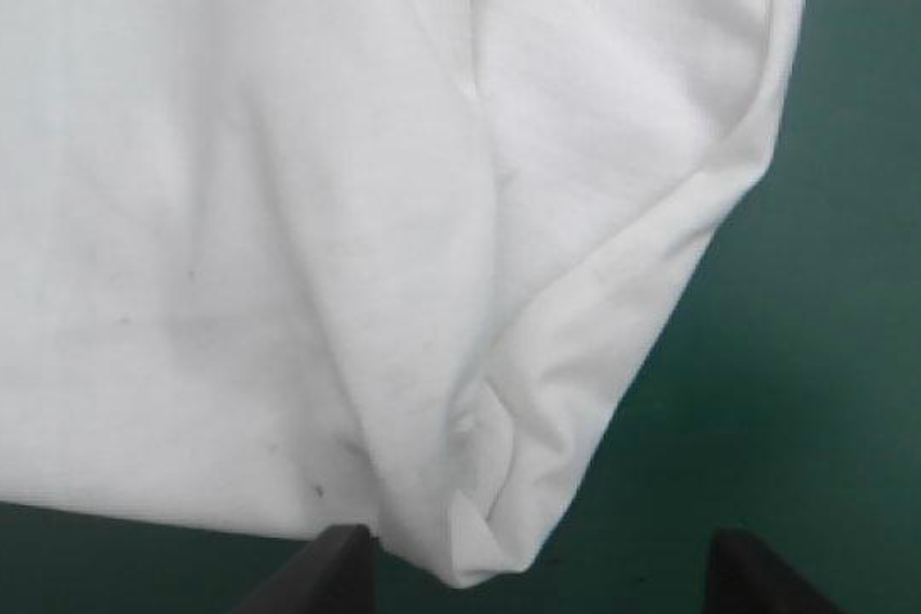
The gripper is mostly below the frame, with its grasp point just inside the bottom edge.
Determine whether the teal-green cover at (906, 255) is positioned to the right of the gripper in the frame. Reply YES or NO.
YES.
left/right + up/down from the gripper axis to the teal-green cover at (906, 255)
Right: 0.074 meters, up: 0.035 meters.
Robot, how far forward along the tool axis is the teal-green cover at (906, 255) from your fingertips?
0.063 meters.
